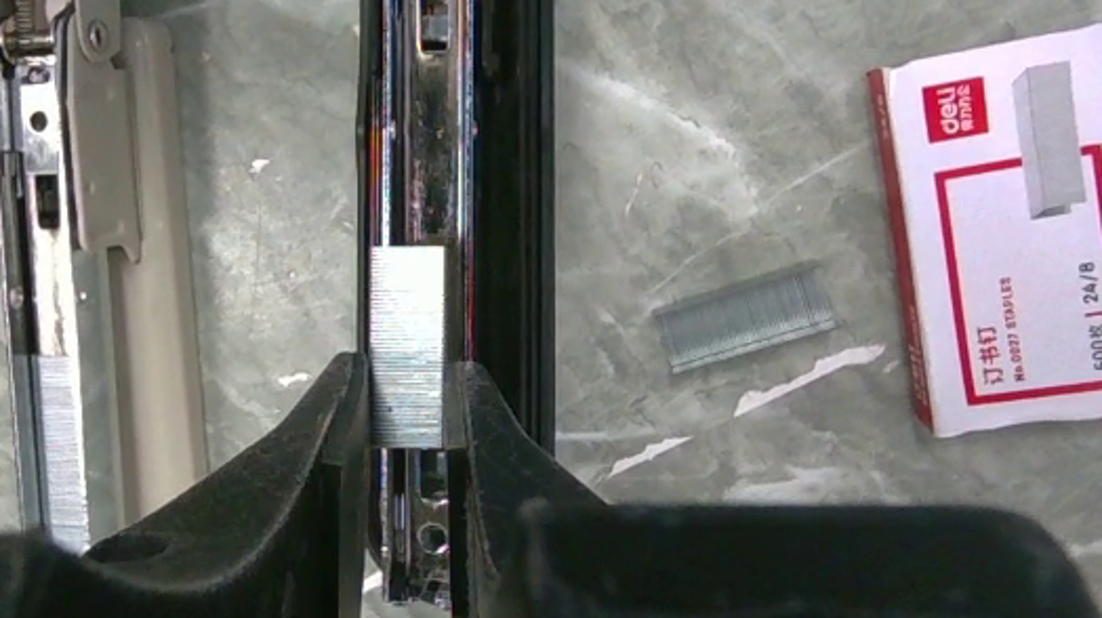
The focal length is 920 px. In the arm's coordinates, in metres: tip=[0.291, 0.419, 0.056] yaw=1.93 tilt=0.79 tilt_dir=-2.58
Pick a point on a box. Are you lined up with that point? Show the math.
Box: pixel (1006, 120)
Where the gripper would land, going straight down: (414, 379)
Offset right in the picture ≈ 0.097 m
Offset up in the picture ≈ 0.043 m
Picture right, in the arm's axes = (cos(yaw), sin(yaw)) = (cos(1.93), sin(1.93)) = (-0.352, 0.936)
Picture up, in the arm's axes = (-sin(yaw), cos(yaw)) = (-0.936, -0.352)
Move = offset right * picture right + offset up * picture up = 0.097 * (-0.352, 0.936) + 0.043 * (-0.936, -0.352) = (-0.074, 0.076) m
New position = tip + move = (0.291, 0.419) + (-0.074, 0.076) = (0.217, 0.495) m
Length of the move = sqrt((-0.074)^2 + 0.076^2) = 0.106 m
Lined up (within 0.02 m)? 0.106 >= 0.02, so no
